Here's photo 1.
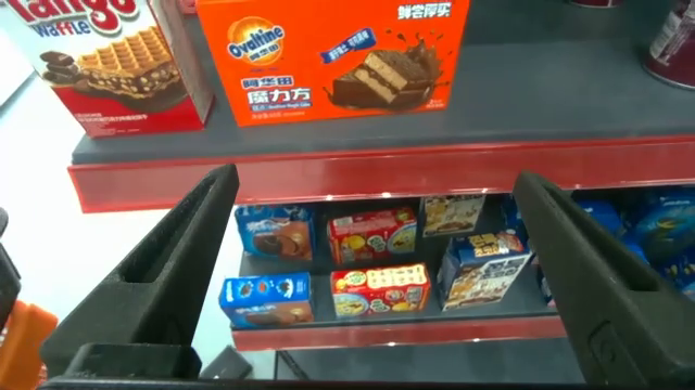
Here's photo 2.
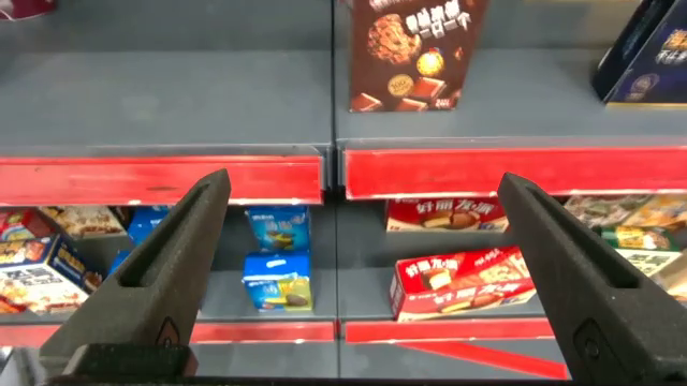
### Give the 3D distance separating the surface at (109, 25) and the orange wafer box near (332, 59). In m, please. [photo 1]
0.144 meters or so.

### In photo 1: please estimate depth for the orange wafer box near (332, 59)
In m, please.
0.252 meters, roughly.

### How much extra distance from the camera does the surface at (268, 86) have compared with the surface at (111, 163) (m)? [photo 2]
Something like 0.059 meters.

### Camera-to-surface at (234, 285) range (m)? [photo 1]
Looks like 0.595 meters.

